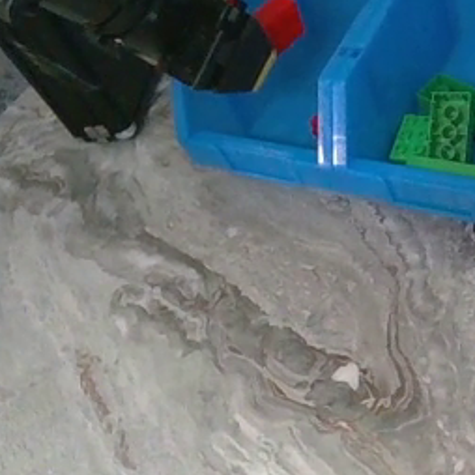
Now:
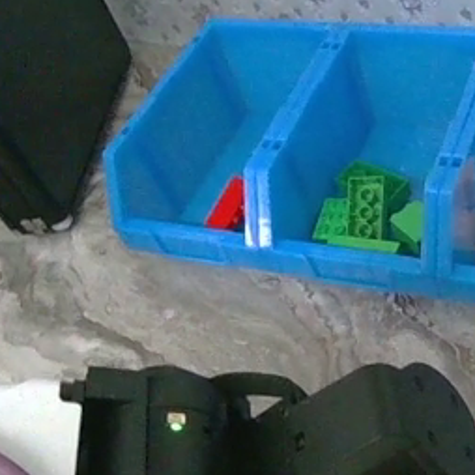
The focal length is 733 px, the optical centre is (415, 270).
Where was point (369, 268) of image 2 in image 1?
[451, 193]
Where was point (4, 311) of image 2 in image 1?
[66, 221]
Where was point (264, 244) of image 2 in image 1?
[338, 162]
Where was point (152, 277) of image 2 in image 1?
[216, 193]
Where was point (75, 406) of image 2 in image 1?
moved
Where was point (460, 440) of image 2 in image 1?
moved
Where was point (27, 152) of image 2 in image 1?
[89, 53]
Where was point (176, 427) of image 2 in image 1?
moved
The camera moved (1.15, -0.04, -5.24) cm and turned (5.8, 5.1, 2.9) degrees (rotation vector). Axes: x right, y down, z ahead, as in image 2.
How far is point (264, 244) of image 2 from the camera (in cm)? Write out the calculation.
Match in image 1: (338, 162)
Lens distortion: small
Corrected for the turn = (338, 162) rotated by (-5.8, -5.1, -2.9) degrees = (269, 242)
Parallax in x = 269 − 264 = 5 px, too small to triangulate
Depth ≈ 59.9 cm
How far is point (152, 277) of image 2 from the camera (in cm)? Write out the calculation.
Match in image 1: (216, 193)
Lens distortion: small
Corrected for the turn = (216, 193) rotated by (-5.8, -5.1, -2.9) degrees = (143, 278)
Parallax in x = 143 − 152 = -9 px, too small to triangulate
Depth ≈ 68.2 cm
